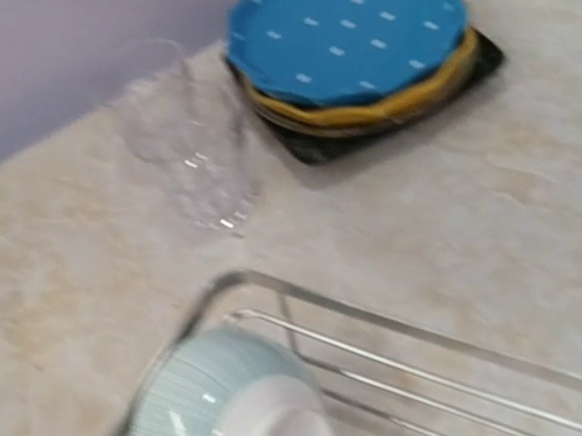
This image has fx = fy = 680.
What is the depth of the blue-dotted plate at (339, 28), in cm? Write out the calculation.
True size ≈ 19.3 cm
Edge pixels: (230, 35), (466, 18)
Apparent size = sqrt((466 - 230)^2 + (35 - 18)^2) = 237 px
Distance = focal length * true size / apparent size = 680 * 19.3 / 237 = 55.4 cm
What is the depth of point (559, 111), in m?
0.496
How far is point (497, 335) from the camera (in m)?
0.402
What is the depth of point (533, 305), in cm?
40.5
